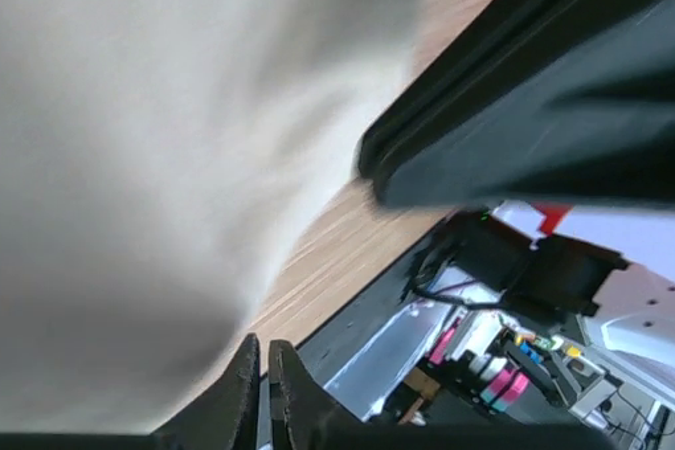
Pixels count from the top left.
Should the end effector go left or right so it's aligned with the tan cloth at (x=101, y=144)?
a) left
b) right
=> a
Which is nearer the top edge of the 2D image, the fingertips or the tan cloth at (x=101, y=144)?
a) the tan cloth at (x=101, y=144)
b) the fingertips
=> a
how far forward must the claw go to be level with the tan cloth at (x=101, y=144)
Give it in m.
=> 0.016m.
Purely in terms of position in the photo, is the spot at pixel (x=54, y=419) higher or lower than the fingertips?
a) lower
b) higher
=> a
